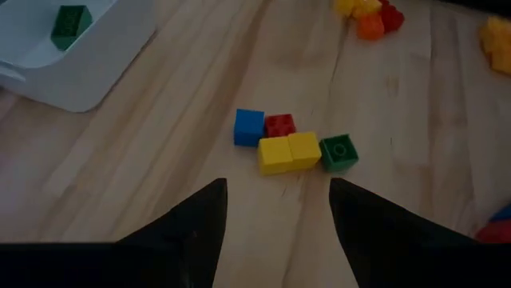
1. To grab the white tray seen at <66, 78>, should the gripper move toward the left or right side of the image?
left
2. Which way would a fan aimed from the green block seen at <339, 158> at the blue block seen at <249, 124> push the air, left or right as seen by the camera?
left
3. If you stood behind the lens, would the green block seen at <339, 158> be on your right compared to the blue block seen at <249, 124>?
yes
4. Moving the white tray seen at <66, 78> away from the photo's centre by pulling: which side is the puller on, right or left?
left
